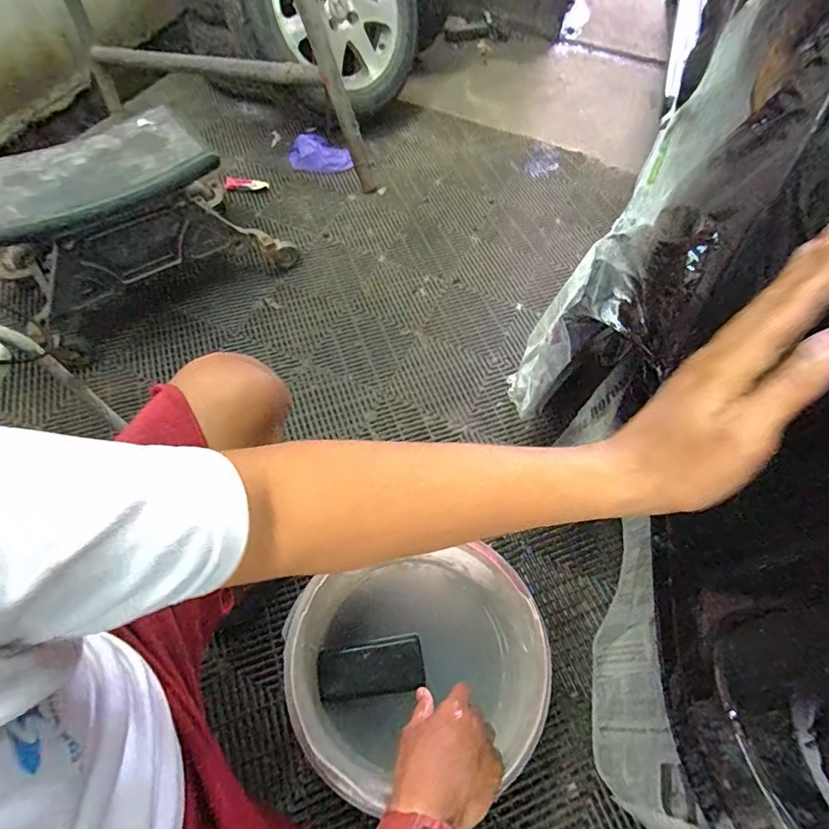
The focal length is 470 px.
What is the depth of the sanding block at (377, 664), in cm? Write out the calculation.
Edges: (317, 677), (424, 661)
True size ≈ 15.0 cm
Size in the image = √((424 - 317)² + (677 - 661)²) = 108 px
Distance = focal length × true size / size in the image = 470 × 15.0 / 108 = 65.3 cm
